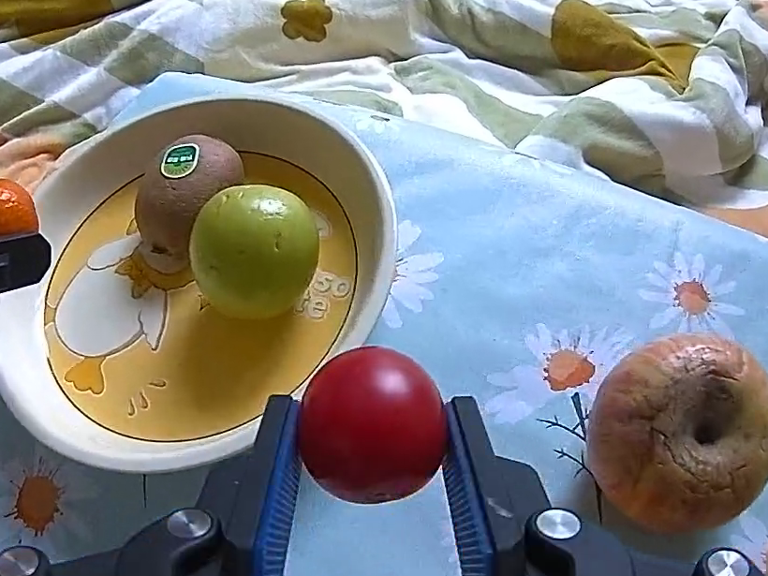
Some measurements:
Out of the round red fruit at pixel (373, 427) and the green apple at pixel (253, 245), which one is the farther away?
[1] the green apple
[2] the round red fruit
[1] the green apple
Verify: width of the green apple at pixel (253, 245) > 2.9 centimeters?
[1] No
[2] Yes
[2] Yes
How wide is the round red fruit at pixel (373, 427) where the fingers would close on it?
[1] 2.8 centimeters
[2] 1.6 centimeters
[1] 2.8 centimeters
